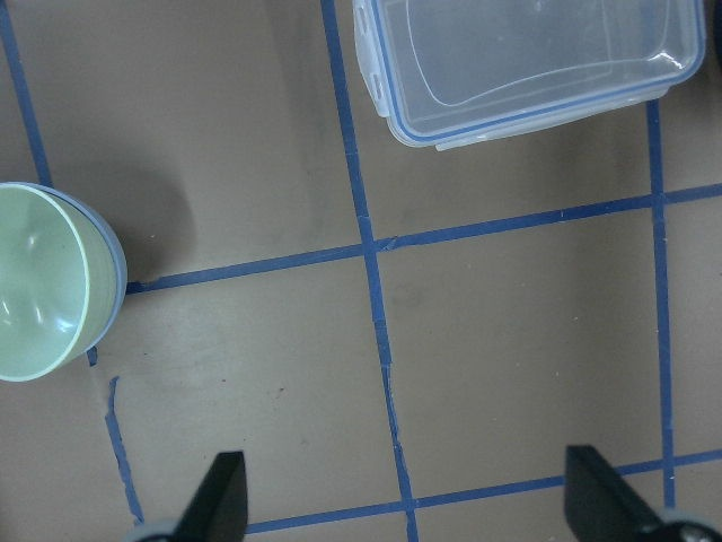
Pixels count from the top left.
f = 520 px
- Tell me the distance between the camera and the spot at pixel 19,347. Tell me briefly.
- Roughly 0.407 m from the viewpoint.
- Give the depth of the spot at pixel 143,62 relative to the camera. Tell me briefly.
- About 0.402 m from the camera.
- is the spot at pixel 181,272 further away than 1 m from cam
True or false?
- False.
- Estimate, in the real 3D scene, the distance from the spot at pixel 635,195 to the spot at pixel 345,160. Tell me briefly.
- Straight line: 0.236 m.
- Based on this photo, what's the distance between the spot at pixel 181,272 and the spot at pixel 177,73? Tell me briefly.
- Straight line: 0.157 m.
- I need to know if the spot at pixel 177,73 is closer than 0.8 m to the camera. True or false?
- True.
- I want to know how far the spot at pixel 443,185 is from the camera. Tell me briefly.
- Maybe 0.422 m.
